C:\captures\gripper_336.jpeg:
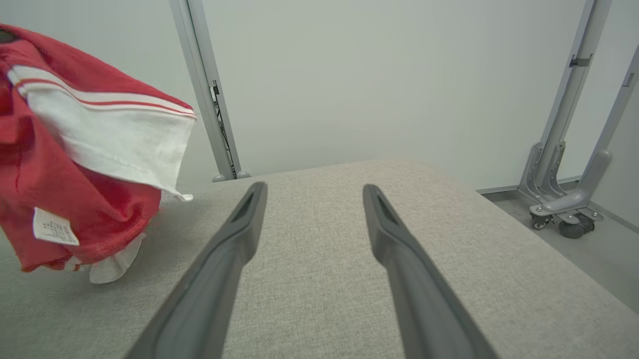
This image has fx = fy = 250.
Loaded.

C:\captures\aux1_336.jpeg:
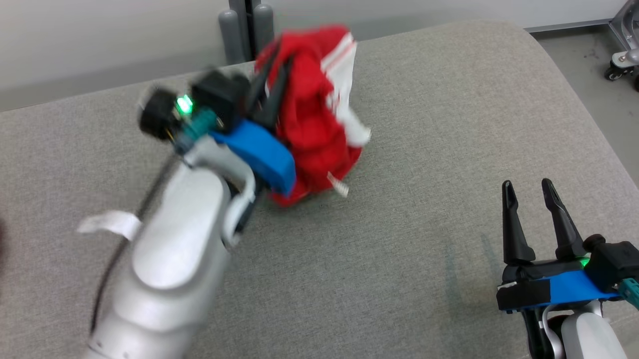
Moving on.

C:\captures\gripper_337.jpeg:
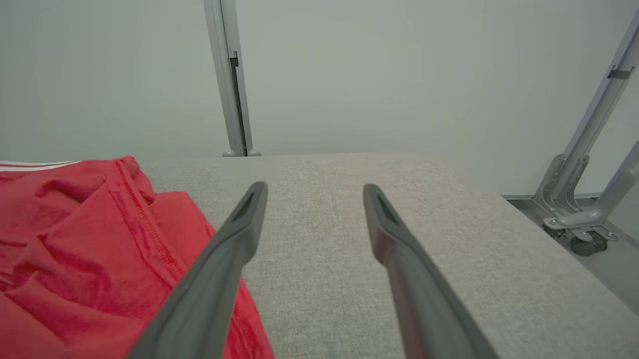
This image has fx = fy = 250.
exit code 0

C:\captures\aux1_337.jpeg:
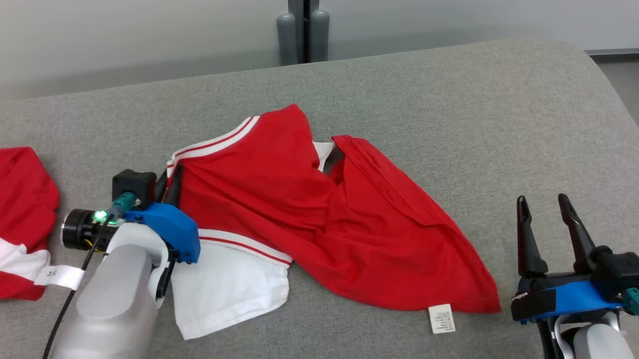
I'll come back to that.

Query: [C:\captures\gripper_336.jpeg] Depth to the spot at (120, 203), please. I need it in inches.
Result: About 7.9 inches.
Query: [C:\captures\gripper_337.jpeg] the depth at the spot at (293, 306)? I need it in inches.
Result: Looks like 7.2 inches.
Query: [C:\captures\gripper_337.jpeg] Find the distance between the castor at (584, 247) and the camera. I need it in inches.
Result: Looks like 24.7 inches.
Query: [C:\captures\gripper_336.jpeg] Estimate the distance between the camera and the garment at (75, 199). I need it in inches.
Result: 6.6 inches or so.
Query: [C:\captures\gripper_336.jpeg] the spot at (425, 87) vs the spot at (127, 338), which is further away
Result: The spot at (425, 87), I'd say.
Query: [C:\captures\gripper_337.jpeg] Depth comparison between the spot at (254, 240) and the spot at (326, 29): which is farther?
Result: the spot at (326, 29)
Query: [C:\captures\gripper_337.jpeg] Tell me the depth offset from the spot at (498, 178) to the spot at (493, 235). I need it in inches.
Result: I'd say -20.5 inches.
